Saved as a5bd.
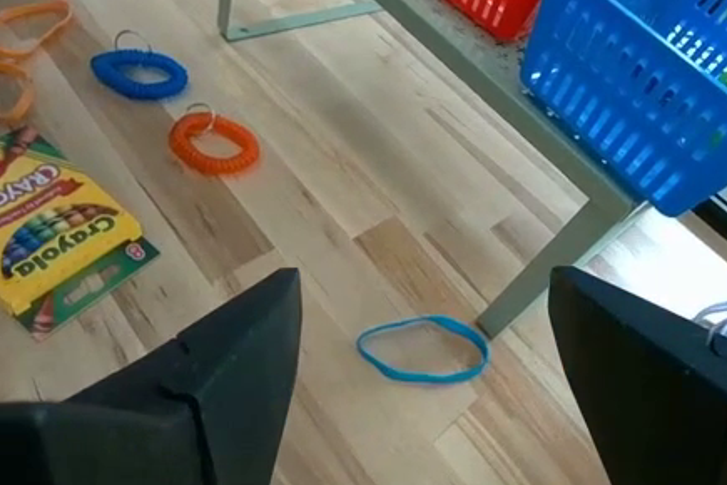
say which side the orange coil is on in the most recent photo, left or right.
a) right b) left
b
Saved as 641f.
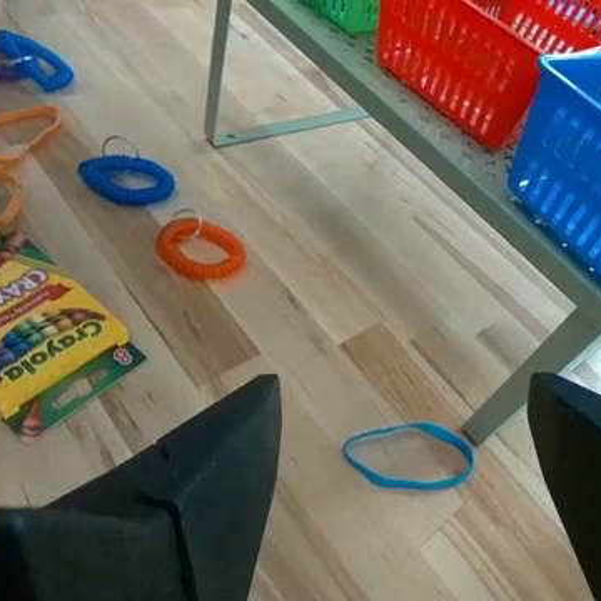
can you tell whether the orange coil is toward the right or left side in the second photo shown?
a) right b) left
b
